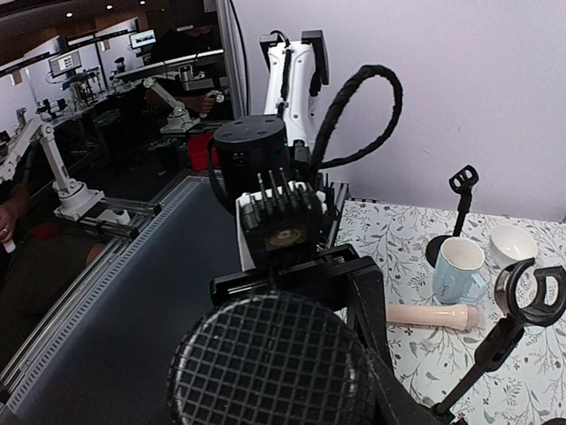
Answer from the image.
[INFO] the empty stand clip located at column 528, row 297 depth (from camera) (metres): 0.463
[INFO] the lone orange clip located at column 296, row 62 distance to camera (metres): Not in frame.
